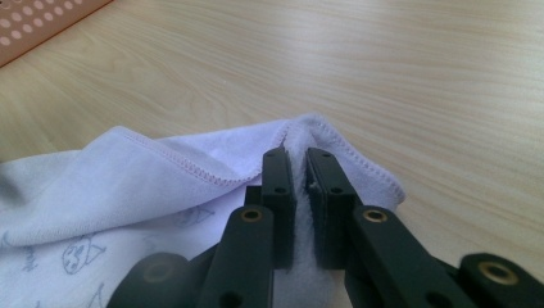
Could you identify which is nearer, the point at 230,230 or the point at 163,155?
the point at 230,230

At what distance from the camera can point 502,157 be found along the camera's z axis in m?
0.153

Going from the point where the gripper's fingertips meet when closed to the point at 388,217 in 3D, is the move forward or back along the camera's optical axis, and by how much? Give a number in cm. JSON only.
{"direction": "back", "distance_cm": 4.3}

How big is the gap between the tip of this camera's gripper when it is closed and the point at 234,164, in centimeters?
6.6

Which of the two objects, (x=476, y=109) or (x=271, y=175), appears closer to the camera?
(x=271, y=175)

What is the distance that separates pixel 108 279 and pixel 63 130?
19.5 cm

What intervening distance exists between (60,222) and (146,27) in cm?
27.8

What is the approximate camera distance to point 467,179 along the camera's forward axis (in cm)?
15.0

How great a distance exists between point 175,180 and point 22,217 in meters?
0.100

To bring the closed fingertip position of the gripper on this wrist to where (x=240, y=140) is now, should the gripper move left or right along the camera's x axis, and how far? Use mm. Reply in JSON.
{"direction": "left", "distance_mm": 28}

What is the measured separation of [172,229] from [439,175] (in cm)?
14.9

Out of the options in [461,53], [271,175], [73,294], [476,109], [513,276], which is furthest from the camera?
[461,53]

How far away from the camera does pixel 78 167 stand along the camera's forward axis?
0.577ft

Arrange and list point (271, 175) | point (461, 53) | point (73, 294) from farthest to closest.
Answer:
point (461, 53), point (73, 294), point (271, 175)

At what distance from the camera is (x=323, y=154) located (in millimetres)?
109

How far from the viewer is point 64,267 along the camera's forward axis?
0.431 feet

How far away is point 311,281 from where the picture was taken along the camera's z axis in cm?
9.2

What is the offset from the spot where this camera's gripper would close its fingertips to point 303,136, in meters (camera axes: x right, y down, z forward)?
(0.007, -0.015, 0.022)

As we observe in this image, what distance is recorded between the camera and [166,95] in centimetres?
25.0

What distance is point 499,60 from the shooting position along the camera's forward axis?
194 millimetres

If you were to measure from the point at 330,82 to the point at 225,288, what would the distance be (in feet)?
0.633

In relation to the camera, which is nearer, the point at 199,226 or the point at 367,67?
the point at 199,226

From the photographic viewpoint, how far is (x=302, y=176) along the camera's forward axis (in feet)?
0.360

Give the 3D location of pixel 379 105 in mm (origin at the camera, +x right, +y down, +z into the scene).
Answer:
(75, -33, 193)

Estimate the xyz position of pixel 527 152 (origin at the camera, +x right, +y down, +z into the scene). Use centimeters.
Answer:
(14.1, -0.1, 15.2)

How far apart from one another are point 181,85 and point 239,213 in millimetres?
214

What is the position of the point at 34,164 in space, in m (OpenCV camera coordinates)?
(-0.178, 0.008, 0.207)
